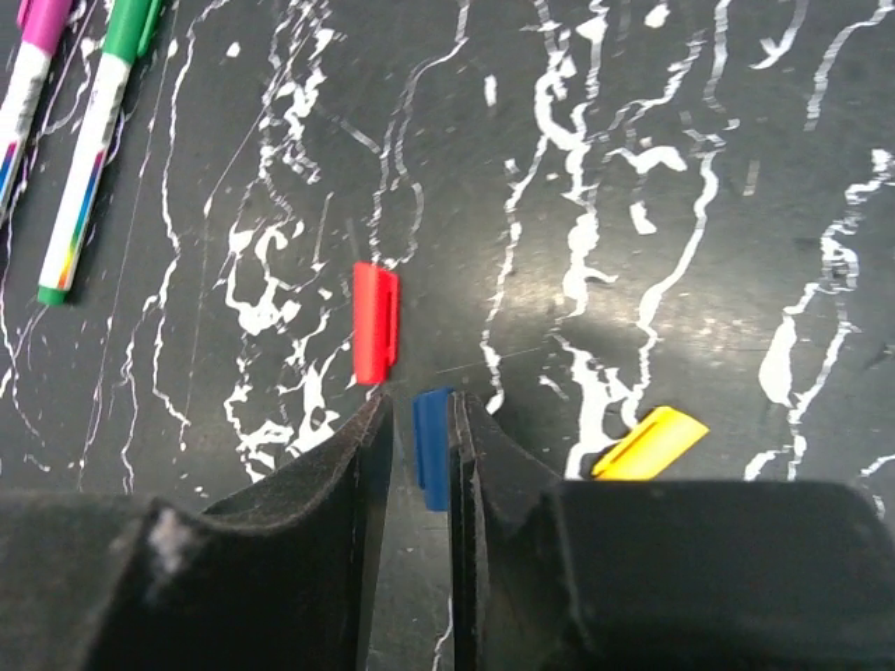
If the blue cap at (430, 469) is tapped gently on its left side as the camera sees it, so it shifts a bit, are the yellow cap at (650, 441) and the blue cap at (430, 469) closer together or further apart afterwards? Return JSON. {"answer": "closer together"}
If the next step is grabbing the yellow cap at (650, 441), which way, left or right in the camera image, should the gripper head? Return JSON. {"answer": "right"}
